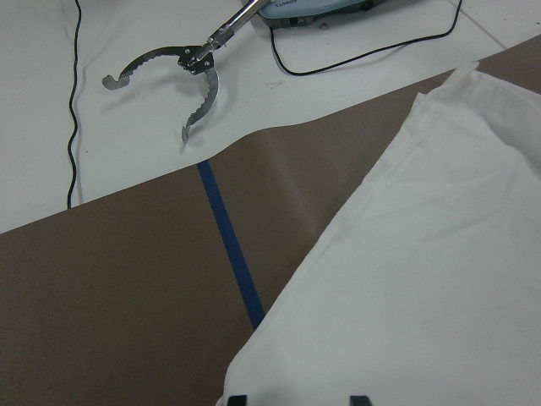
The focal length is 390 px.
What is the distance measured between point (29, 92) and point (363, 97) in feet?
1.550

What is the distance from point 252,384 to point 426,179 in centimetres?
18.4

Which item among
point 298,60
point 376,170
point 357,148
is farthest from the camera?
point 298,60

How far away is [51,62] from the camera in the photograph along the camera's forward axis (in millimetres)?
600

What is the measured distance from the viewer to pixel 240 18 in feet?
1.765

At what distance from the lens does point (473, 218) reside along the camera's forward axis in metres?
0.271

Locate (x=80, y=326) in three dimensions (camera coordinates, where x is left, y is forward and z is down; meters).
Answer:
(0.128, 0.265, 0.081)

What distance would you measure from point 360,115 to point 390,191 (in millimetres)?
86

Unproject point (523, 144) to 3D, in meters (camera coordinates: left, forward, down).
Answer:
(-0.189, 0.293, -0.046)

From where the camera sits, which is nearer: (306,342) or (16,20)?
(306,342)

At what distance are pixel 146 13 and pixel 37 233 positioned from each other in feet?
1.551

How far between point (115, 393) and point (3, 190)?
351mm

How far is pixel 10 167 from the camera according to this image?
492 mm

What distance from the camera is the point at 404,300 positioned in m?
0.248

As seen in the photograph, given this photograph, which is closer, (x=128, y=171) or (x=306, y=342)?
(x=306, y=342)

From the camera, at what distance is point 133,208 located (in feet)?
1.020

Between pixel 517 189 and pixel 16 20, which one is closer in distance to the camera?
pixel 517 189

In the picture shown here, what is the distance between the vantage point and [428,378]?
222 mm

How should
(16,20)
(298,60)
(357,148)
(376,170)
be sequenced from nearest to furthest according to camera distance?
(376,170)
(357,148)
(298,60)
(16,20)

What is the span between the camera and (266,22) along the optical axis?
1.865 ft

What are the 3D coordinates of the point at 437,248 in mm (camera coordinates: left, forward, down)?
(-111, 263, 29)

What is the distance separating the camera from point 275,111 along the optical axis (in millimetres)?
495

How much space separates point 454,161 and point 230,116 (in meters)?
0.291
